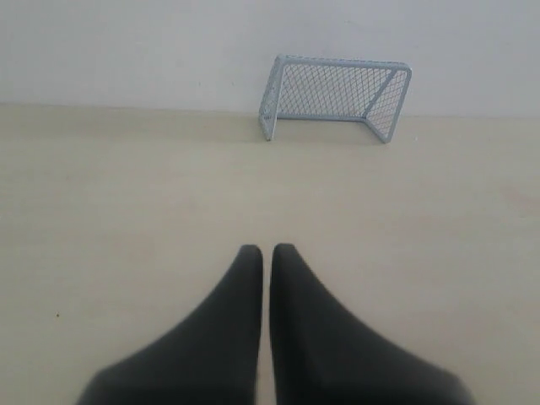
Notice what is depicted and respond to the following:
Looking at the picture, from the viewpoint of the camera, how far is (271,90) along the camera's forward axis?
623mm

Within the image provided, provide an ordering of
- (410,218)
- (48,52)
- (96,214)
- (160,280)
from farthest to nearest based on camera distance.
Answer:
(48,52)
(410,218)
(96,214)
(160,280)

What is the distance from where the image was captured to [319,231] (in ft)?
1.48

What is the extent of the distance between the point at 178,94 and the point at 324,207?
329 millimetres

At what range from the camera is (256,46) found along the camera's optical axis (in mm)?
659

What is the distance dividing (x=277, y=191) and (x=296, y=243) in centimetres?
9.9

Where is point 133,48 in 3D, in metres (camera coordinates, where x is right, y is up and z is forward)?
(-0.199, 0.200, 0.619)

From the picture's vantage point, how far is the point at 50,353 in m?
0.29

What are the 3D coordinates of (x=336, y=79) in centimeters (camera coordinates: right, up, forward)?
(11.3, 17.4, 69.5)

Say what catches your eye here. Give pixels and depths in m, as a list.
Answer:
- goal (335,94): 0.714 m

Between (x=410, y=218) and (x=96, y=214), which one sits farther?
(x=410, y=218)

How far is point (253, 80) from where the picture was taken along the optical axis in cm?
68.9

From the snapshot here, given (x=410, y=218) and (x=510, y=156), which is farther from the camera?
(x=510, y=156)

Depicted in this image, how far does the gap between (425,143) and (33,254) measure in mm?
591

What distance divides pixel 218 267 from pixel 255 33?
40.7 centimetres

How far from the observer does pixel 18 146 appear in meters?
0.52

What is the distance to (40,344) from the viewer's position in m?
0.30

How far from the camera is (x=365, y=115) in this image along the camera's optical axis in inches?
29.39
